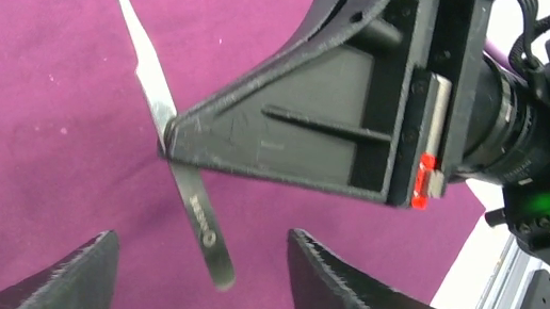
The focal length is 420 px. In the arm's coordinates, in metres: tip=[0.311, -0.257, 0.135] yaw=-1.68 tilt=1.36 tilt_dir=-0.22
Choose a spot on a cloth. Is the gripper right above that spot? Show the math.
Cloth: pixel (17, 144)
Spot straight below the gripper: (203, 237)
Offset right in the picture ≈ -0.069 m
Offset up in the picture ≈ 0.083 m
Picture right, in the arm's axes = (cos(yaw), sin(yaw)) = (cos(-1.68), sin(-1.68)) = (-0.109, -0.994)
Picture up, in the arm's axes = (-sin(yaw), cos(yaw)) = (0.994, -0.109)
Move = offset right * picture right + offset up * picture up = -0.069 * (-0.109, -0.994) + 0.083 * (0.994, -0.109) = (0.090, 0.060) m
Target = tip + move = (0.311, -0.257) + (0.090, 0.060) = (0.401, -0.197) m
Length of the move = sqrt(0.090^2 + 0.060^2) = 0.108 m
Lined up (within 0.02 m)? 0.108 >= 0.02, so no
